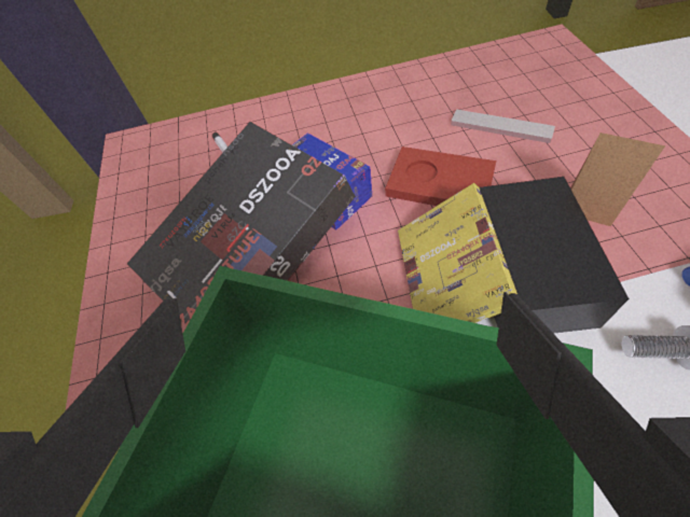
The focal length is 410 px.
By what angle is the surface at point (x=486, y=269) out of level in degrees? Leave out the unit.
39
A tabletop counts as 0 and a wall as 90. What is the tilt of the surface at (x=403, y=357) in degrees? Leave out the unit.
90
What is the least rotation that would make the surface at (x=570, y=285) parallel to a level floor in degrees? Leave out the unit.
0
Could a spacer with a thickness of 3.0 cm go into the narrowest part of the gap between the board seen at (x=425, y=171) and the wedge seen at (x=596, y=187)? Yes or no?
yes
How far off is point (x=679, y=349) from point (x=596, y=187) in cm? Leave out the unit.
13.7
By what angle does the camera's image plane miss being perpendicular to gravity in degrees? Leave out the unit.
35
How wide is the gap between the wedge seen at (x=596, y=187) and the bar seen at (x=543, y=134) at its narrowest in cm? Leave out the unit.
7.6
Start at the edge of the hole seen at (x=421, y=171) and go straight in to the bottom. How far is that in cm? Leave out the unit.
0.5
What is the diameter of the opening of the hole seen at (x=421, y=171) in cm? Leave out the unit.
3.1
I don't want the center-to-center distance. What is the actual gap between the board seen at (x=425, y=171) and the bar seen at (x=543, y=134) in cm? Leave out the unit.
5.4
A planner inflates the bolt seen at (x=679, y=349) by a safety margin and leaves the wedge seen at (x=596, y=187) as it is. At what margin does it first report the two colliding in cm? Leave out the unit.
10.4
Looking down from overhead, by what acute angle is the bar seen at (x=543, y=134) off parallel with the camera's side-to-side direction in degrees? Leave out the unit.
24
